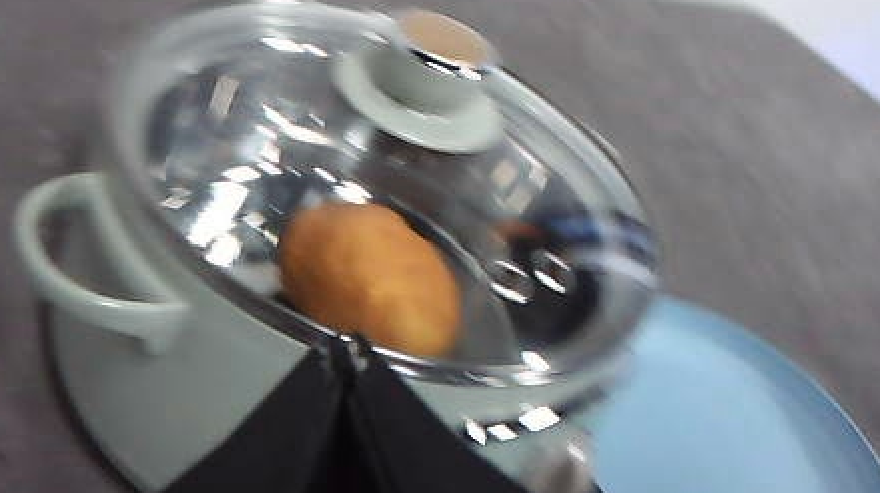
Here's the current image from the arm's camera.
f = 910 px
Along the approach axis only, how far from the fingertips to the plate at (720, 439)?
Approximately 0.306 m.
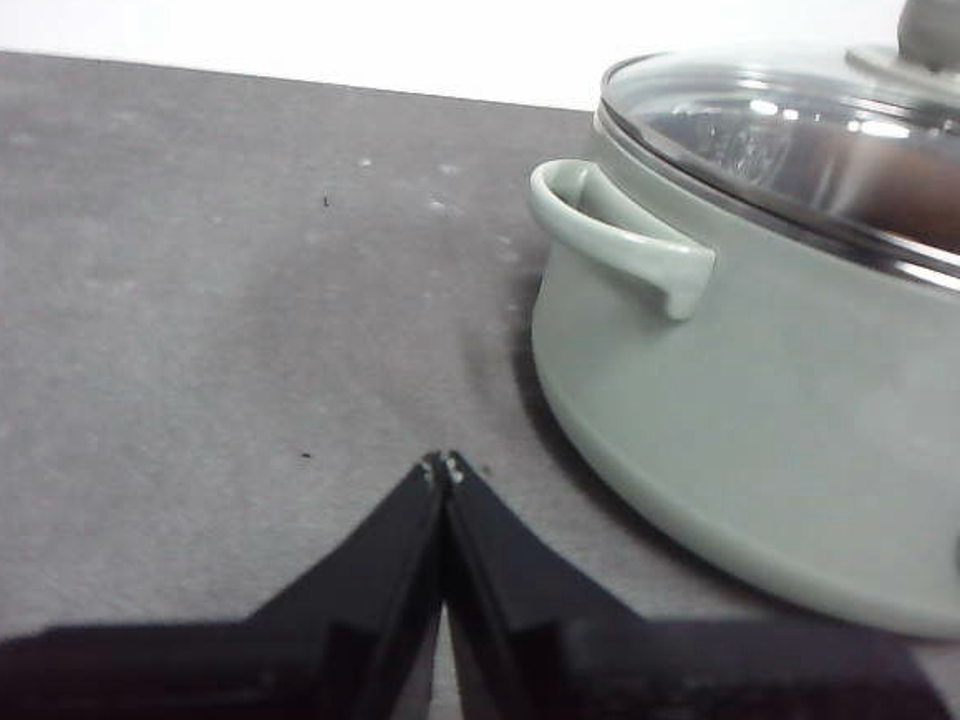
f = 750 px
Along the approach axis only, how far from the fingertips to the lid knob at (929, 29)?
Approximately 0.158 m.
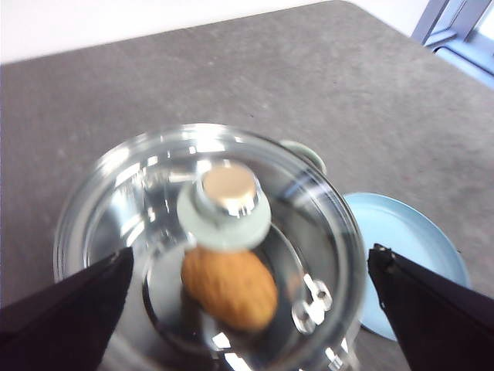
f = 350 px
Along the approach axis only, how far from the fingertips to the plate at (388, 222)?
Approximately 0.336 m.
